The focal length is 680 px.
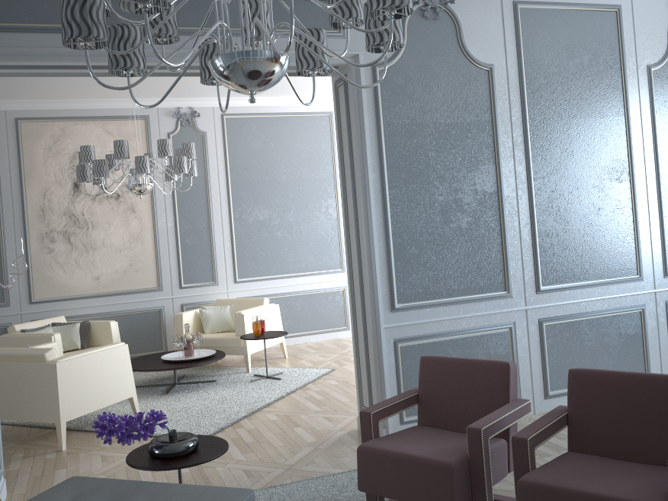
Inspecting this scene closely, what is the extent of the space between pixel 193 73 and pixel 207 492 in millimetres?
2338

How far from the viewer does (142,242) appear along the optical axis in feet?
22.8

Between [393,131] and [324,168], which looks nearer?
[393,131]

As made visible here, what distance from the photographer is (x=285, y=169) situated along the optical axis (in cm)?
750

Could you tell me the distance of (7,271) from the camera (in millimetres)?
6515

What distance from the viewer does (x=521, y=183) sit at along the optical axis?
13.9 feet

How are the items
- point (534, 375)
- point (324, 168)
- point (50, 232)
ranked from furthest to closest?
1. point (324, 168)
2. point (50, 232)
3. point (534, 375)

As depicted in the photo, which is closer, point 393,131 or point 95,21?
point 95,21

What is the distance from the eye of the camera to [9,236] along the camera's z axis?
257 inches

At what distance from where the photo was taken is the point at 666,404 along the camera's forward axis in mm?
2463

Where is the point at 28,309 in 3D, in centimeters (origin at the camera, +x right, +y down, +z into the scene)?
(-301, 58, 658)

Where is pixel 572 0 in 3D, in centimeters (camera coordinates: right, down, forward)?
(154, -162, 439)

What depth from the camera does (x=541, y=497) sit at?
2.26 meters

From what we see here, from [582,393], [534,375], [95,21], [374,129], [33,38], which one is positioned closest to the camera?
[95,21]

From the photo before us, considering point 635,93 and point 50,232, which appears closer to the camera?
point 635,93

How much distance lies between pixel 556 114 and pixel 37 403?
3.79 metres

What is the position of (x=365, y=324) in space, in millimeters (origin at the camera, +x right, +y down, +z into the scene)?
(184, 431, 3970)

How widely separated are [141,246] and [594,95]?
15.0ft

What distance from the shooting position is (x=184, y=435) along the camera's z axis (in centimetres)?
280

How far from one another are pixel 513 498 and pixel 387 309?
1288 millimetres

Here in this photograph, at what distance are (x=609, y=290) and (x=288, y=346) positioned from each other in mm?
3813

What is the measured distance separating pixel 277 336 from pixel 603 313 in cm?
255

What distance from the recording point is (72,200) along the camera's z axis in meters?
6.71
